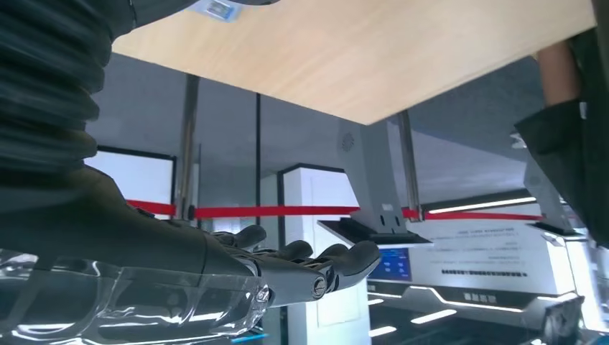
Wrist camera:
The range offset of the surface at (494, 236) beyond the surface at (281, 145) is 316cm.
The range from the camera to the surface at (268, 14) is 39cm.
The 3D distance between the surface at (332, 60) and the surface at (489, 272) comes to 706cm.
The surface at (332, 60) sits 49cm from the camera.
